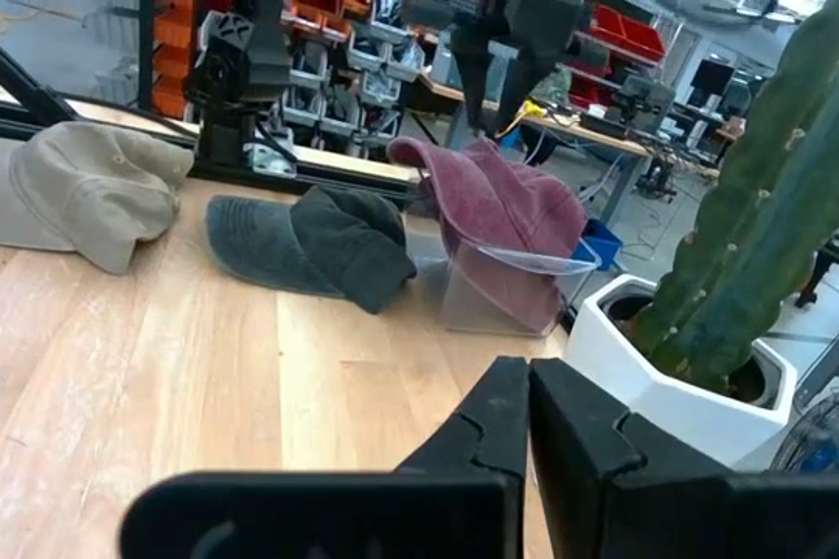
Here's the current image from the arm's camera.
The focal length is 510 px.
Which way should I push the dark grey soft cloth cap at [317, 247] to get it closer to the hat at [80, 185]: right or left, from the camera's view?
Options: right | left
left
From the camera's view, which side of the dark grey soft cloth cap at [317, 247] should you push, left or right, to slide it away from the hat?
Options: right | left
left
